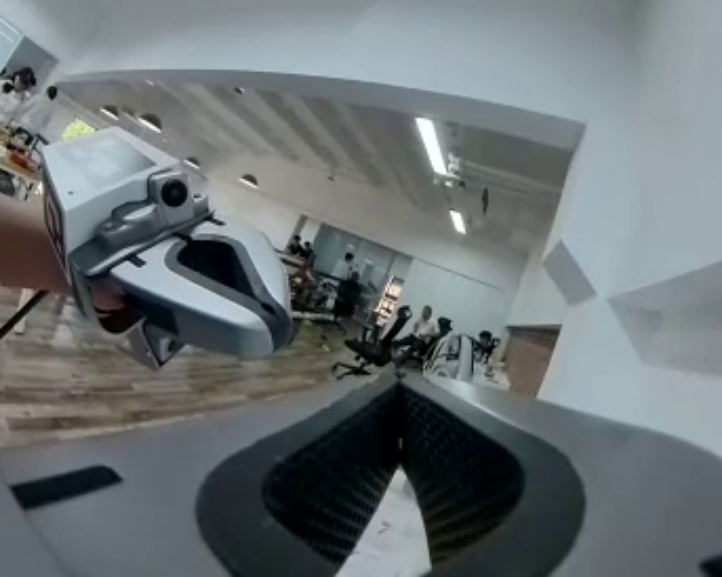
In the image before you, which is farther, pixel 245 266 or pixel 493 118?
pixel 493 118

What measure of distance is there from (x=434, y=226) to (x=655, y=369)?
15.514 ft

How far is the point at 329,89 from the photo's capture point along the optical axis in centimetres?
146.8

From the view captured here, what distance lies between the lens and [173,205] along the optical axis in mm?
192

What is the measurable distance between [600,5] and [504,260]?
4221 mm

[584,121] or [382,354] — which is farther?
[382,354]

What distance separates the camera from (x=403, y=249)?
528.7 centimetres

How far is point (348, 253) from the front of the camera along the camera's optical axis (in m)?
5.462

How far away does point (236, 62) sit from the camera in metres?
1.669

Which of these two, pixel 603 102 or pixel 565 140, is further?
pixel 565 140

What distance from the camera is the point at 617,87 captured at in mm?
837

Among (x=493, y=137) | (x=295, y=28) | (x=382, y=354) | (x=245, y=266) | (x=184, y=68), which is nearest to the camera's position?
(x=245, y=266)

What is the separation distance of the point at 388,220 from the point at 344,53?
4.047 metres

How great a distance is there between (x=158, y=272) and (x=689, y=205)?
734mm

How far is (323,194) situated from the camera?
549.2cm

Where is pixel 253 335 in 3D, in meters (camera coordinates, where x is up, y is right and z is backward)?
(-0.024, -0.053, -0.158)

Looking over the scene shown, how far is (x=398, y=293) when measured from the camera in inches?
210.24

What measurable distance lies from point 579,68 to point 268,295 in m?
1.479

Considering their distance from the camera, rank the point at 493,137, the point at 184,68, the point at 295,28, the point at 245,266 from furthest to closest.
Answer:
the point at 493,137
the point at 184,68
the point at 295,28
the point at 245,266

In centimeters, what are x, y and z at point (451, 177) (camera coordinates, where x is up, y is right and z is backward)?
(126.8, 104.6, -339.2)

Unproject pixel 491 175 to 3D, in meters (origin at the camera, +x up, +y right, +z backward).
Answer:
(1.114, 1.317, -2.866)

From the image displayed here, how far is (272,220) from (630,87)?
5.284 meters

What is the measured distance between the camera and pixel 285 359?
146.17 inches
